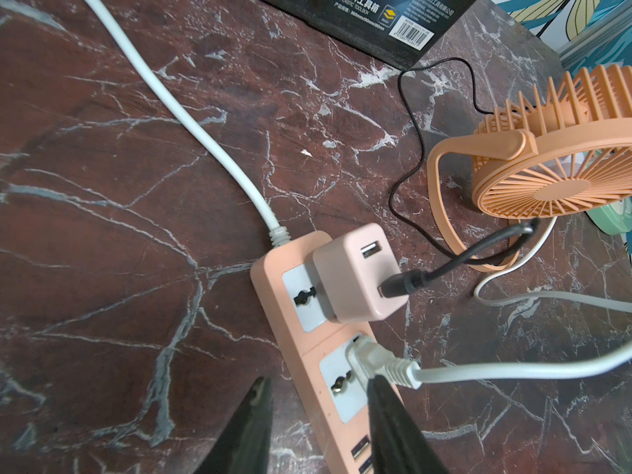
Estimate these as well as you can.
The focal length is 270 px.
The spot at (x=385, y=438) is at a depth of 0.072 metres.
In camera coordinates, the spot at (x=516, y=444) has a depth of 0.238 metres.
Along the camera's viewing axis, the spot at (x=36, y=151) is 0.140 metres out.
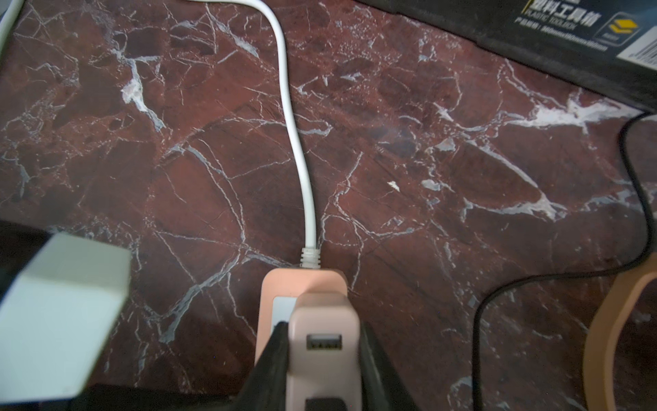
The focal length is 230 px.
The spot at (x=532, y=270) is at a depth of 0.147 metres.
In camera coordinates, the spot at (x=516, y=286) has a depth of 0.146 metres.
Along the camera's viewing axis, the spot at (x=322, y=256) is 0.163 metres out.
